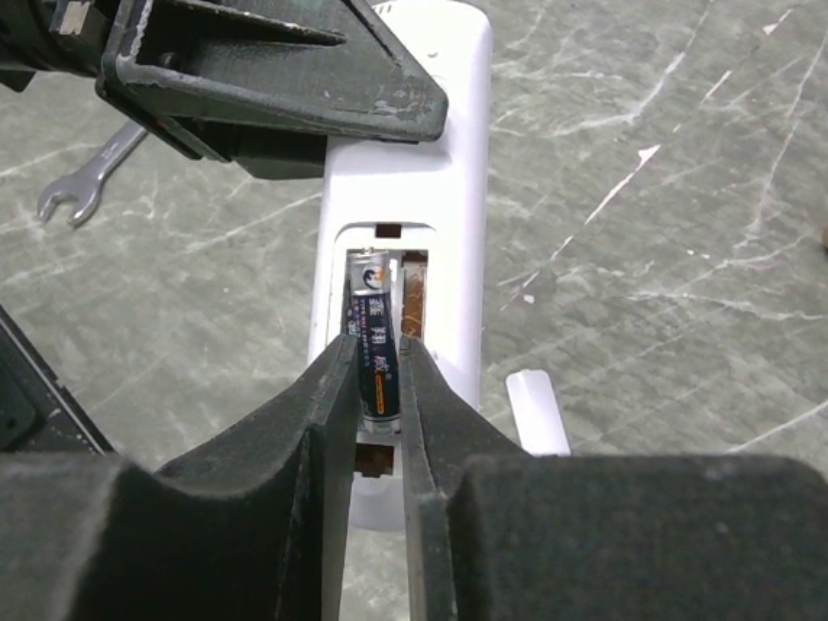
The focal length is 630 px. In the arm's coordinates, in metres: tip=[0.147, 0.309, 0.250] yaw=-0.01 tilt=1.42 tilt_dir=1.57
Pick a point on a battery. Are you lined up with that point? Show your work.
Battery: at (369, 323)
Going straight down, the gripper lands at: (417, 528)
Gap right in the picture ≈ -0.001 m
Gap up in the picture ≈ 0.006 m
Picture right, in the arm's axes = (cos(yaw), sin(yaw)) = (cos(-0.01), sin(-0.01)) = (1.000, -0.010)
Picture up, in the arm's axes = (-sin(yaw), cos(yaw)) = (0.010, 1.000)
Move = gap right × picture right + gap up × picture up = -0.001 × (1.000, -0.010) + 0.006 × (0.010, 1.000) = (-0.001, 0.006) m
Goal = tip + move = (0.147, 0.309) + (-0.001, 0.006) = (0.146, 0.315) m
Length of the move = √((-0.001)² + 0.006²) = 0.006 m
Lined up (within 0.02 m)? 0.006 < 0.02, so yes
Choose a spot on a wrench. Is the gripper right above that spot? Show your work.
Wrench: at (75, 187)
Going straight down, the gripper lands at: (417, 528)
Gap right in the picture ≈ -0.261 m
Gap up in the picture ≈ 0.246 m
Picture right, in the arm's axes = (cos(yaw), sin(yaw)) = (cos(-0.01), sin(-0.01)) = (1.000, -0.010)
Picture up, in the arm's axes = (-sin(yaw), cos(yaw)) = (0.010, 1.000)
Move = gap right × picture right + gap up × picture up = -0.261 × (1.000, -0.010) + 0.246 × (0.010, 1.000) = (-0.259, 0.249) m
Goal = tip + move = (0.147, 0.309) + (-0.259, 0.249) = (-0.112, 0.558) m
Length of the move = √((-0.259)² + 0.249²) = 0.359 m
Lined up (within 0.02 m)? 0.359 ≥ 0.02, so no
